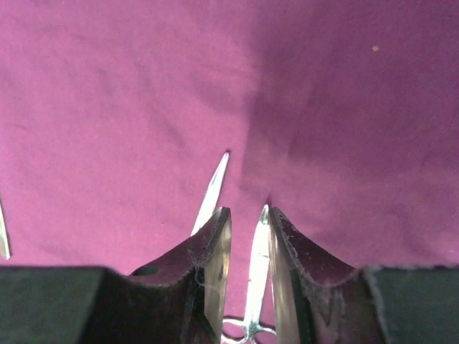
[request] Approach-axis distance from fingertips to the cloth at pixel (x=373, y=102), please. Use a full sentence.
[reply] To be level with the cloth, the gripper must still advance 3.1 cm.
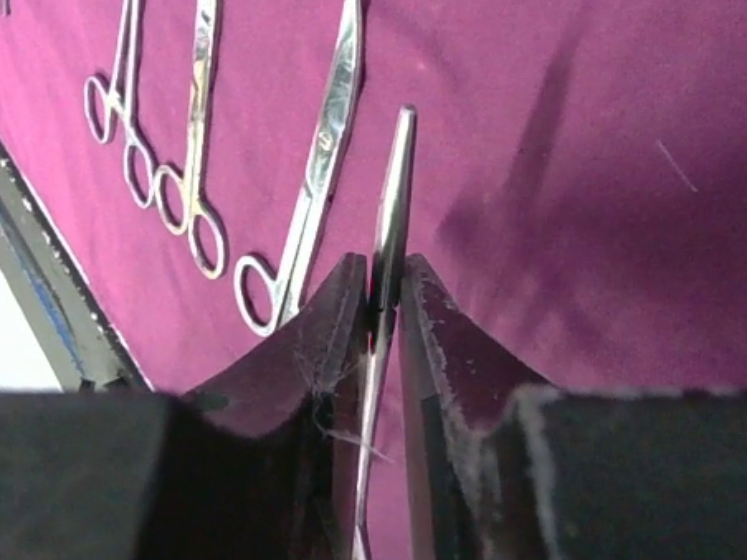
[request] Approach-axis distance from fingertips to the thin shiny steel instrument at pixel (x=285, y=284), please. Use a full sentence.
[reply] To be level with the thin shiny steel instrument at pixel (x=285, y=284), the gripper must still advance 3.5 cm.
